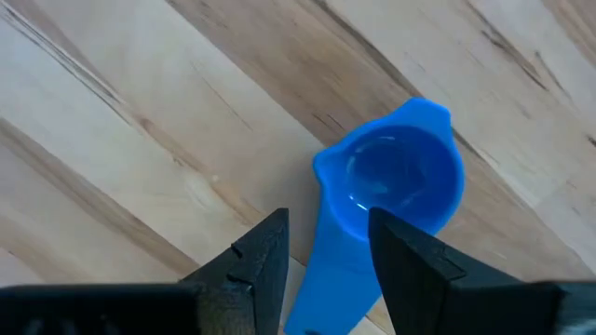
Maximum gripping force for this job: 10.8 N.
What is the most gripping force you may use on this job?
The most gripping force I may use is 10.8 N.
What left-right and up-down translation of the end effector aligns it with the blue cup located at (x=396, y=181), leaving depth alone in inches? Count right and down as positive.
+1.2, -0.1
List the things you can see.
Blue scoop, black gripper fingers, wood-grain surface
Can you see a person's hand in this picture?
No, there is no person's hand in view.
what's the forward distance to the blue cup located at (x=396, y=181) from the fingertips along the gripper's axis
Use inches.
1.0
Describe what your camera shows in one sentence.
A blue cup-like scoop with a handle lies on a wood-grain surface, with two black gripper fingers reaching in from the bottom of the view.
